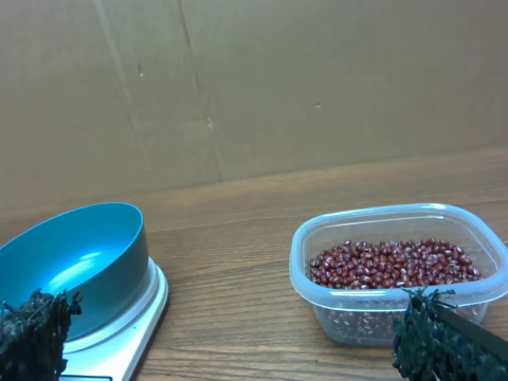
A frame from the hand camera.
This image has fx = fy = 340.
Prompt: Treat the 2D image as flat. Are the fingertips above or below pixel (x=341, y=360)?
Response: above

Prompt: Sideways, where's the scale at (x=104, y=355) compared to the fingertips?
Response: left by 12.1 cm

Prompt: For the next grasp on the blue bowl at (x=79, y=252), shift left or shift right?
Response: left

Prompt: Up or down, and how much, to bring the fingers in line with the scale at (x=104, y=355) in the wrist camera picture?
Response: down by 19.0 cm

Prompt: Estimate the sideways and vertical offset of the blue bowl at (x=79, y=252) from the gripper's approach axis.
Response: left by 19.2 cm / down by 16.9 cm

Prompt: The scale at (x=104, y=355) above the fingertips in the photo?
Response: no

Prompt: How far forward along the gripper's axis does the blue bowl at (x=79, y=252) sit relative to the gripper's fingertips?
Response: about 26.9 cm

